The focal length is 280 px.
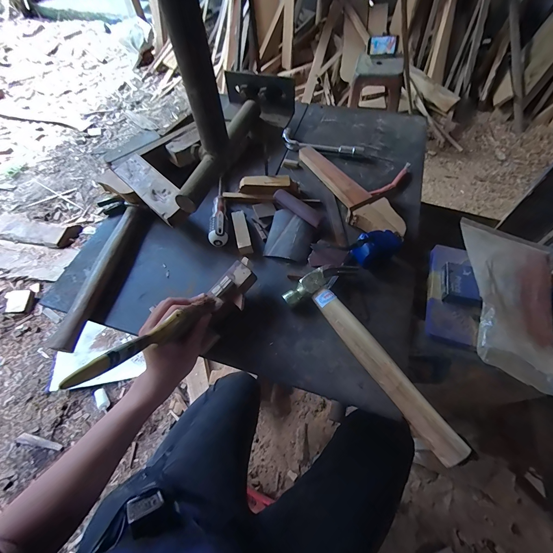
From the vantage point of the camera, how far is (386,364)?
14.65 inches

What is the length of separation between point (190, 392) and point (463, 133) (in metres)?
2.437

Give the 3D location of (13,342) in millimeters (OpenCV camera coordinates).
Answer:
(-1441, 359, 1540)

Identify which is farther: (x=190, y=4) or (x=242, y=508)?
(x=242, y=508)

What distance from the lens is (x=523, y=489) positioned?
2.923 ft

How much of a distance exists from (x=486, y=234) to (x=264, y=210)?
37.4 centimetres

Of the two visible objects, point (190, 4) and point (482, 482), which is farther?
point (482, 482)

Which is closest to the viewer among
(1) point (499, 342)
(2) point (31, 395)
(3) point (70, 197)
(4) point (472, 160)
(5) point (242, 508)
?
(1) point (499, 342)

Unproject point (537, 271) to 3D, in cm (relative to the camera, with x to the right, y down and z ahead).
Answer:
(40.3, -0.8, 43.4)

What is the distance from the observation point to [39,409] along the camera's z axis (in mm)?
1335

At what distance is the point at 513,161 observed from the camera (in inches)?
72.95

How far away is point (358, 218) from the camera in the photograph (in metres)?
0.509

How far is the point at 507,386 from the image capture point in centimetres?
54.8

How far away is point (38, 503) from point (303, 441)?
889 mm

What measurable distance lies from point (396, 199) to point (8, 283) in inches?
86.33

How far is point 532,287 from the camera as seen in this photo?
0.409 m

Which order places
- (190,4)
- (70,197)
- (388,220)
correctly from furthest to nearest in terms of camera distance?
(70,197) > (388,220) > (190,4)

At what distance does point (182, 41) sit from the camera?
0.239 metres

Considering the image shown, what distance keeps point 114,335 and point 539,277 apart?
5.280 ft

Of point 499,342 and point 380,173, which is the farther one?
point 380,173

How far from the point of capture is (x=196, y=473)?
24.25 inches

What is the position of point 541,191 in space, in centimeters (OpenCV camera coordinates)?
(49.2, -15.7, 52.2)

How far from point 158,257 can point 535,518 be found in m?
1.389
